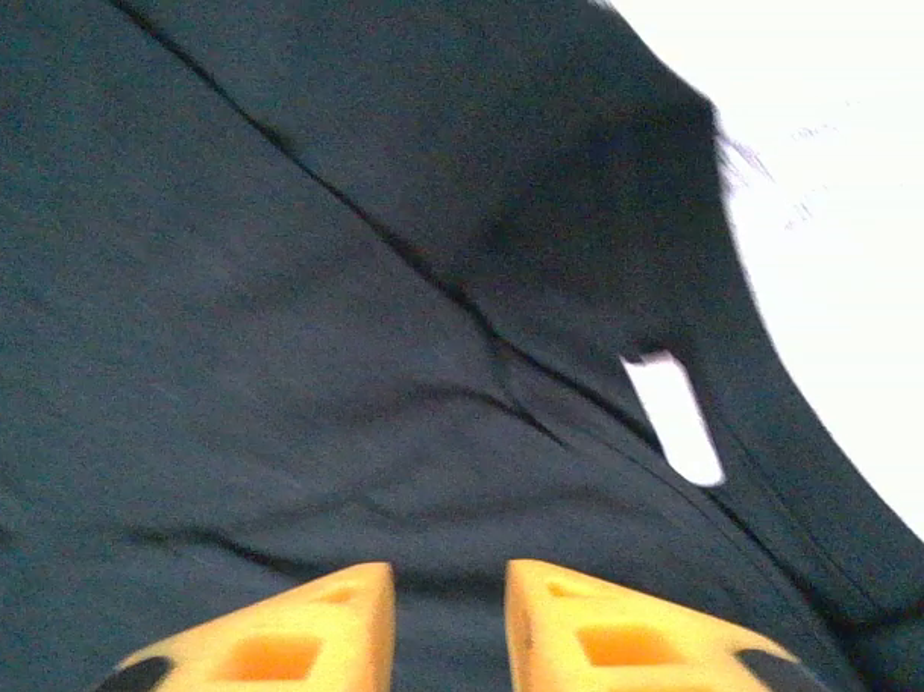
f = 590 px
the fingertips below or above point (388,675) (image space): above
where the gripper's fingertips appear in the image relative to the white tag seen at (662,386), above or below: below
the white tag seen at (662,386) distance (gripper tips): 3.5 inches
